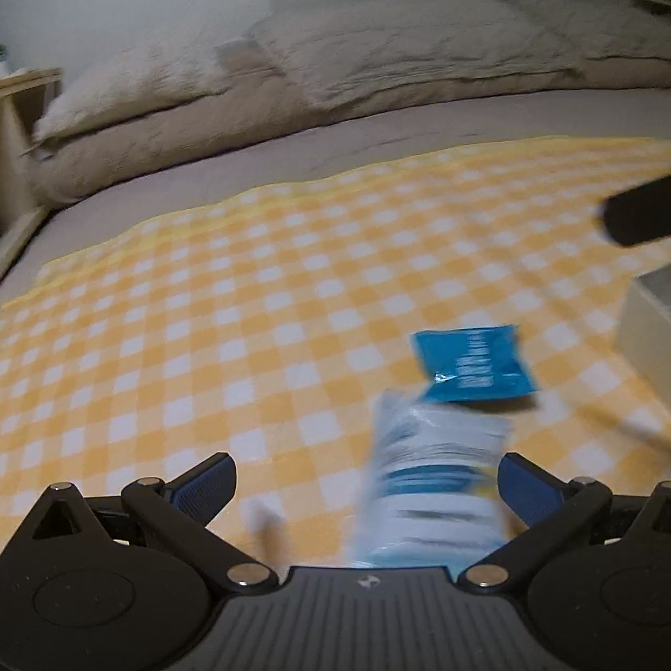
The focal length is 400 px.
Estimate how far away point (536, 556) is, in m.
0.06
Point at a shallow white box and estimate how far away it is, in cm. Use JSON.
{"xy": [658, 345], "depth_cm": 18.0}
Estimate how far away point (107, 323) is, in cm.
28.5
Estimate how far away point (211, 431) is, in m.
0.21
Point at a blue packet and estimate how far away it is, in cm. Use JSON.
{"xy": [469, 364], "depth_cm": 21.0}
